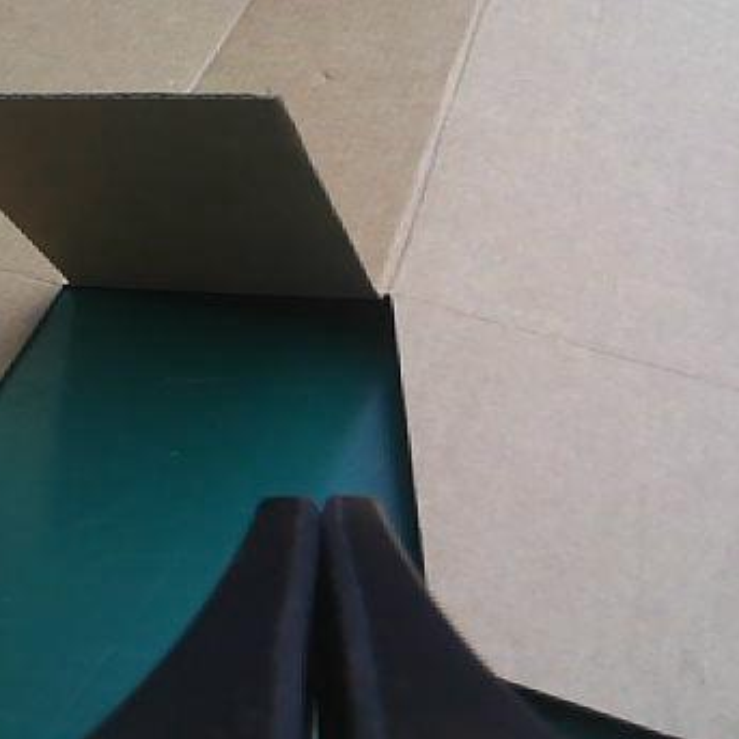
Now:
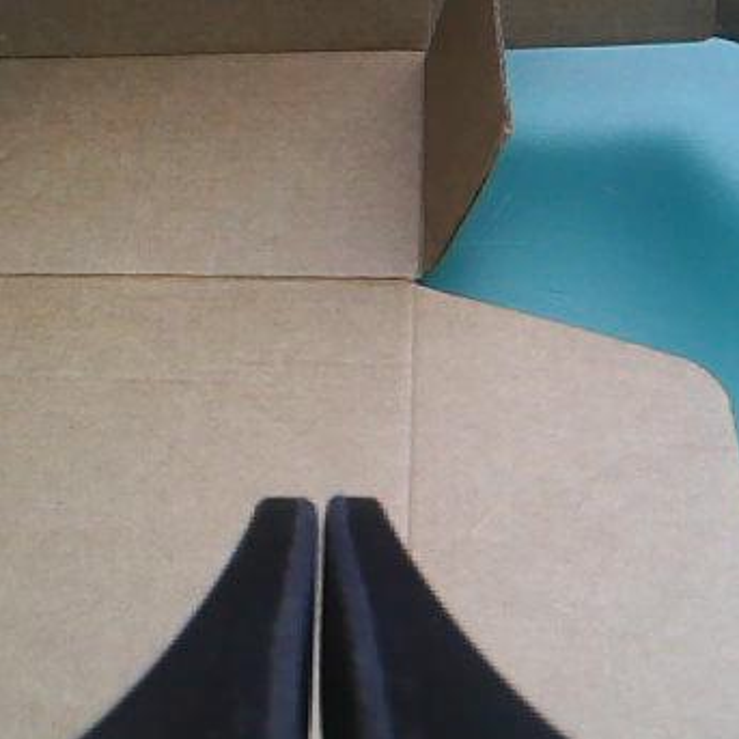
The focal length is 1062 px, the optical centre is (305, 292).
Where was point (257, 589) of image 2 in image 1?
on the gripper
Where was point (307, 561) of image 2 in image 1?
on the gripper
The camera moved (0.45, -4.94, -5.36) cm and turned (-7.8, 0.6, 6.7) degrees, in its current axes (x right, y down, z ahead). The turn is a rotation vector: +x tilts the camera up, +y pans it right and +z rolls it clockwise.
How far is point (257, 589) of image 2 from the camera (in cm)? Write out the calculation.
Same point in image 1: it moves with the camera, so can't triangulate
Depth by eye ≈ 9.5 cm
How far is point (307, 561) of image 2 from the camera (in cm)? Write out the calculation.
Same point in image 1: it moves with the camera, so can't triangulate
Depth by eye ≈ 10.1 cm
